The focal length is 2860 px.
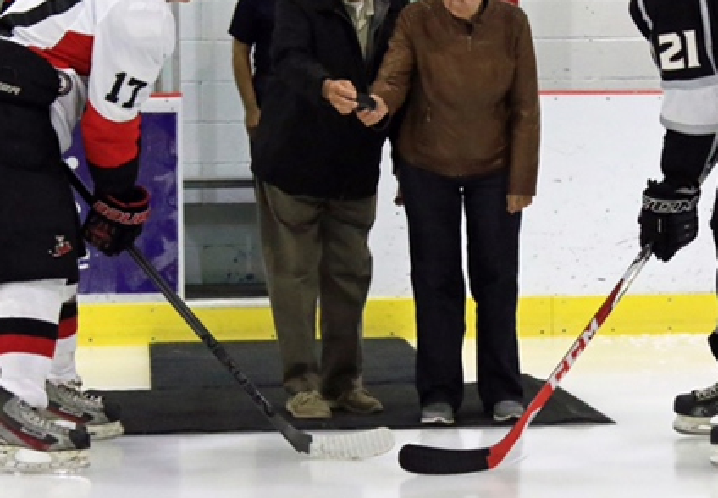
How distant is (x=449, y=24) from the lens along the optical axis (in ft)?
21.2

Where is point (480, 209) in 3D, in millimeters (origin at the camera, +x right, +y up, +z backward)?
(279, 92, -6591)

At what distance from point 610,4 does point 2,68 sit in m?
6.83

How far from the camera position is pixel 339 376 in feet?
22.6

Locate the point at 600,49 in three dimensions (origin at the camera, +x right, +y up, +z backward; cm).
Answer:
(103, 85, -1218)

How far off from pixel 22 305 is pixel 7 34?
0.56 m

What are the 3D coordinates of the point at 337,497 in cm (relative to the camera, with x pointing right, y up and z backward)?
(-4, -45, -521)

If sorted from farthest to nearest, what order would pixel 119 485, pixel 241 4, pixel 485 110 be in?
1. pixel 241 4
2. pixel 485 110
3. pixel 119 485

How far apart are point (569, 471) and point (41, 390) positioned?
1.05 m

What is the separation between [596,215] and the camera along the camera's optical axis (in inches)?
388

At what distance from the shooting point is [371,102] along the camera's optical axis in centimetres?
625

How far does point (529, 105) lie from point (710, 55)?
1.11 meters

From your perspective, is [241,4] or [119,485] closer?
[119,485]

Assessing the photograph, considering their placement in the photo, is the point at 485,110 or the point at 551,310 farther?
the point at 551,310

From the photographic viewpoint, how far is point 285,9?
6.58m

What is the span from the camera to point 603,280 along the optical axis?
9.86 m

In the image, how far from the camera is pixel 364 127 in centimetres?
667

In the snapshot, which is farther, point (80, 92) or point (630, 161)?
point (630, 161)

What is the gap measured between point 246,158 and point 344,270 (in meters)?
3.80

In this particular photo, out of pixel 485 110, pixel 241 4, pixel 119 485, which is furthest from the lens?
pixel 241 4

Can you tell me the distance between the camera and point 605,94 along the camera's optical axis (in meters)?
9.87

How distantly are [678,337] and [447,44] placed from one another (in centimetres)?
343

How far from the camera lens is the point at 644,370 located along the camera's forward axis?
8308 mm
